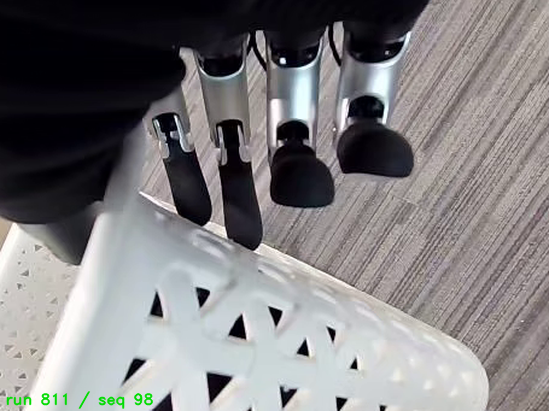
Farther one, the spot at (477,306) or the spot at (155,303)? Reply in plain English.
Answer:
The spot at (477,306), it's more distant.
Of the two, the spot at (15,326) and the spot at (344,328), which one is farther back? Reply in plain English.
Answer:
The spot at (15,326).
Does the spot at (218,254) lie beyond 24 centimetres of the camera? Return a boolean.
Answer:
false
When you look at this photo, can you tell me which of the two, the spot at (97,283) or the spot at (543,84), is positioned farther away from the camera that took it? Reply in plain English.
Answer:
The spot at (543,84) is the farther one.
